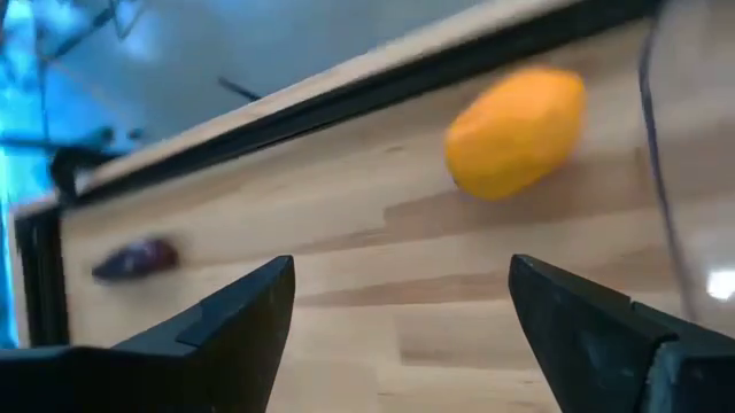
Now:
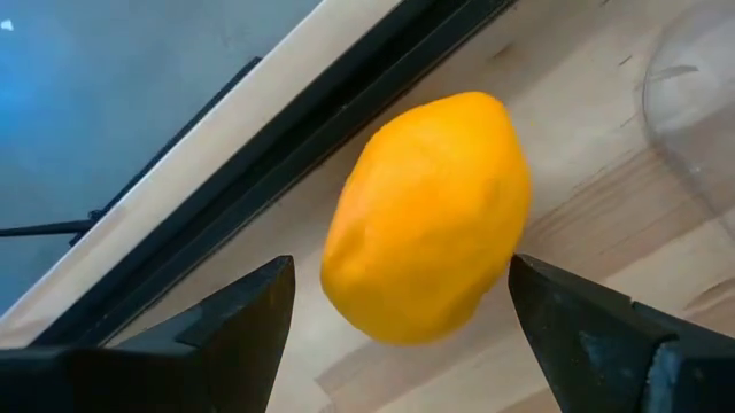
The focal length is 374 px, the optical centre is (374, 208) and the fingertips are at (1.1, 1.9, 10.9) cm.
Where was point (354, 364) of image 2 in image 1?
[423, 204]
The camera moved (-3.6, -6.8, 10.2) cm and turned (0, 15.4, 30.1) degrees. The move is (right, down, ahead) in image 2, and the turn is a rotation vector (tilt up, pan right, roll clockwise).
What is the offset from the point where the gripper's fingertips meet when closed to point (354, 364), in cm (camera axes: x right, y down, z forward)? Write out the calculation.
In image 1: (423, 204)
Lens distortion: small
Without the rotation = (423, 204) rotated by (0, -15.4, -30.1) degrees = (318, 206)
Shift in y = 206 - 364 = -158 px
Pixels from centre = 206 - 208 = -2 px
Depth = (focal length × move down - pixels from centre × move ahead) / shift = (374 × (-6.8) - (-2) × 10.2) / (-158) = (-2543.2 - (-20.4)) / (-158) = -2522.8 / (-158) = 16.0 cm
Right of the camera = (x - centre x) × depth / focal length = (354 - 374) × 16.0 / 374 = -0.9 cm
Down from the camera = (y - centre y) × depth / focal length = (364 - 208) × 16.0 / 374 = 6.7 cm
From the fingertips = (right, down, depth) - fingertips = (-0.9, 6.7, 16.0) - (1.1, 1.9, 10.9) = (-2.0, 4.8, 5.1) cm
Between the fingers? no
